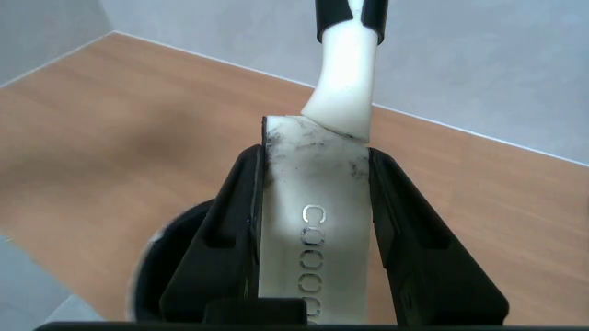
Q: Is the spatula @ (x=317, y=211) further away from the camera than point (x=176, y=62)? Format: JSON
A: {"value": false}
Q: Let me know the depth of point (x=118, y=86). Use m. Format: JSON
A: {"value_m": 0.805}
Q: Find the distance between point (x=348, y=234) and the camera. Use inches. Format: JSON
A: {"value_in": 4.7}
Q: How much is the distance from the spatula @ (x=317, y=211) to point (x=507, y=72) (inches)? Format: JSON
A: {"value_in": 21.2}
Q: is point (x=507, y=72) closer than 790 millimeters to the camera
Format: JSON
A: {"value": true}
